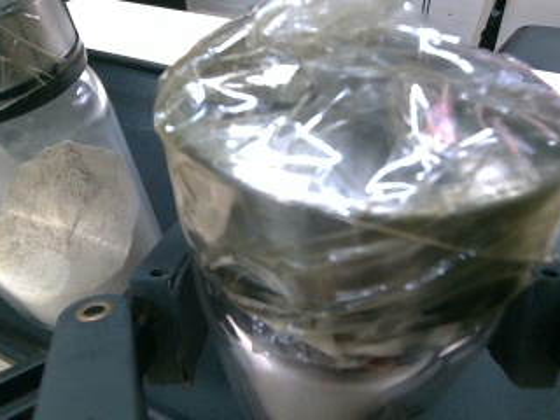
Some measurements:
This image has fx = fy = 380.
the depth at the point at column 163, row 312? 7.6 centimetres
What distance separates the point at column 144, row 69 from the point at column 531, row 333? 42.2 centimetres
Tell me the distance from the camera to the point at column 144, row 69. 40.7 centimetres
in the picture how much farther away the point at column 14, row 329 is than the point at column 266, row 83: 13.4 centimetres
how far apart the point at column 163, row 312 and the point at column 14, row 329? 18.8 centimetres
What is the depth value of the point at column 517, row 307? 7.6 centimetres
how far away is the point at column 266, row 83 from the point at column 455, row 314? 5.9 centimetres
